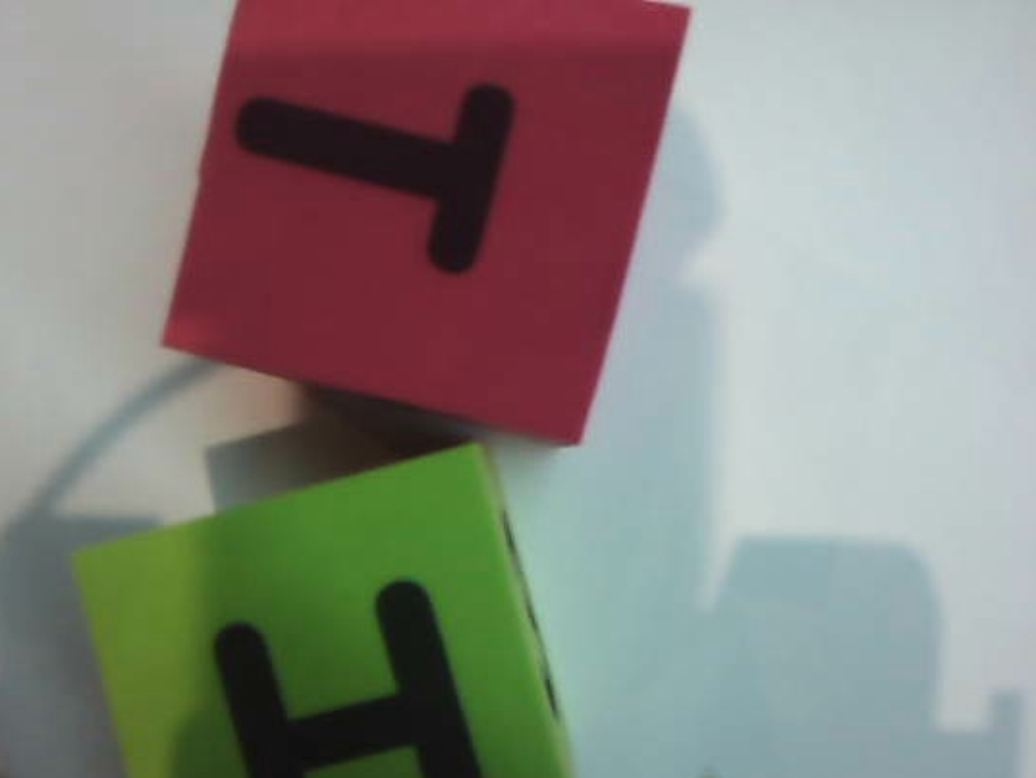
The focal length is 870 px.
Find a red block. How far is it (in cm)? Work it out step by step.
Pixel: (423, 174)
Opposite edges: (210, 127), (634, 227)
Span in pixels = √((634 − 210)² + (227 − 127)²) = 436 px
Actual span ≈ 5.0 cm
Distance = focal length × actual span / span in pixels = 870 × 5.0 / 436 = 10.0 cm
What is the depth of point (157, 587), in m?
0.105
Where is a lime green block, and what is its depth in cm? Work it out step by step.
Pixel: (325, 670)
Opposite edges: (128, 767), (542, 658)
Span in pixels = √((542 − 128)² + (767 − 658)²) = 428 px
Actual span ≈ 5.1 cm
Distance = focal length × actual span / span in pixels = 870 × 5.1 / 428 = 10.4 cm
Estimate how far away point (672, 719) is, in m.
0.147
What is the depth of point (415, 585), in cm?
10.3
